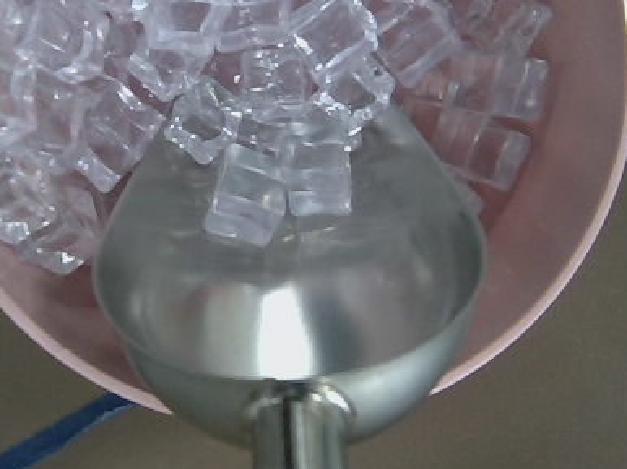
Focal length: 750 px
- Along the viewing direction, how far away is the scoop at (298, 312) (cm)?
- 16.9 cm
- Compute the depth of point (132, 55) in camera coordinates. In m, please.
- 0.221 m
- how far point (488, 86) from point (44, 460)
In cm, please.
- 20.6 cm
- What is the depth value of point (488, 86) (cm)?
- 24.1 cm
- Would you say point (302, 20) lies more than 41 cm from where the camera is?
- no
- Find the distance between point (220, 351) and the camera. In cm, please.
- 16.2 cm
